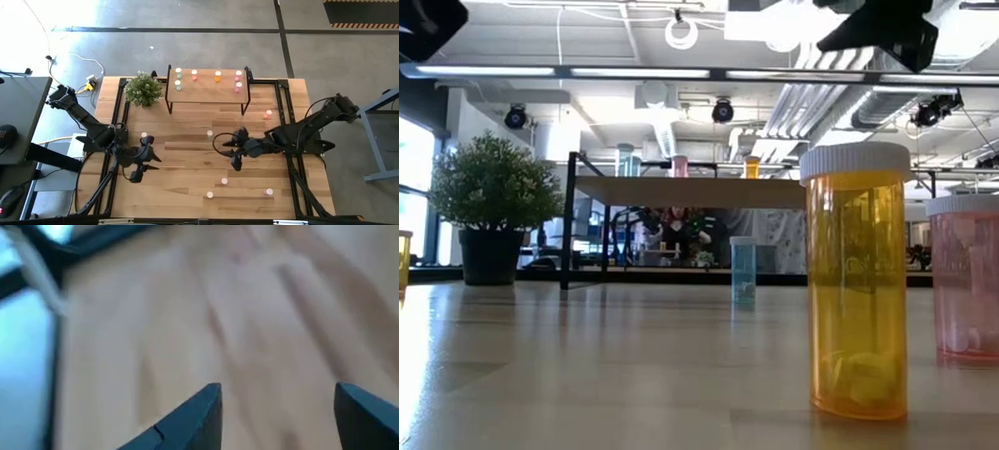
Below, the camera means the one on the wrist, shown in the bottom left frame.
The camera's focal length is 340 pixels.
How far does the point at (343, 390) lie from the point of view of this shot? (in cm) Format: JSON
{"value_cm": 10}
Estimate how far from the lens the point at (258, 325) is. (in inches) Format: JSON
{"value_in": 15}
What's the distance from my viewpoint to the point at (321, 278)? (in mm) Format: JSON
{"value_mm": 387}
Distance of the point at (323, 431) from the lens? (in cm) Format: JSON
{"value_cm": 29}
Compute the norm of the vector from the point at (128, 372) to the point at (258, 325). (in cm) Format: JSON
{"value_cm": 17}
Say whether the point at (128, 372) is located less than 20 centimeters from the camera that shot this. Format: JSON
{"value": false}
